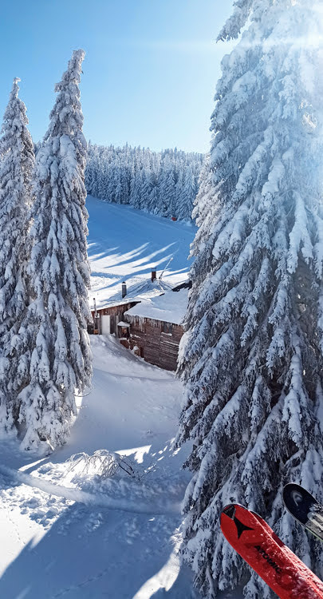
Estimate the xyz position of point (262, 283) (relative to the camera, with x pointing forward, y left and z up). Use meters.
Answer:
(7.65, -2.08, 0.34)

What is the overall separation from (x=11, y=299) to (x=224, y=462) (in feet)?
39.0

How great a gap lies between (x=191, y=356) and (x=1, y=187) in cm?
1304

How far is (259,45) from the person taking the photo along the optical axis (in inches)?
301

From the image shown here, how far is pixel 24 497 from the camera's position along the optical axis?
485 inches

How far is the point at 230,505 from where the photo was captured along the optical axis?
5430 mm

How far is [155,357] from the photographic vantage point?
1042 inches

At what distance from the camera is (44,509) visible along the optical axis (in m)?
11.9

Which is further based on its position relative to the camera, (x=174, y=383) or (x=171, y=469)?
(x=174, y=383)

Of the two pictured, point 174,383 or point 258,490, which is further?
point 174,383

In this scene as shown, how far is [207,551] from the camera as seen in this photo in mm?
7914

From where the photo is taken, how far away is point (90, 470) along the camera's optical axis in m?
14.5

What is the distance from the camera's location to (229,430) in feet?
25.8

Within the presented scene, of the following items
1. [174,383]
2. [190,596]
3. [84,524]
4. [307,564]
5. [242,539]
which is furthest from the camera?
[174,383]

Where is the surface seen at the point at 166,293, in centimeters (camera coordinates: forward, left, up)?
(2900, -37, 47)

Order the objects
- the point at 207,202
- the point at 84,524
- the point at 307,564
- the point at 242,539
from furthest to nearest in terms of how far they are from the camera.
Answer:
the point at 207,202 > the point at 84,524 > the point at 307,564 > the point at 242,539

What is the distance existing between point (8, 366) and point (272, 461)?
12.2m

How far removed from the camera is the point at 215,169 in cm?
833

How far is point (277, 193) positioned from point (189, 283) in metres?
20.2

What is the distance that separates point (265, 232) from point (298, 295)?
4.99 feet

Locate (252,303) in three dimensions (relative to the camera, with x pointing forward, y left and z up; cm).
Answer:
(781, -191, -9)

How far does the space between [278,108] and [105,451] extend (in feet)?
41.9

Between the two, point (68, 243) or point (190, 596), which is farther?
point (68, 243)
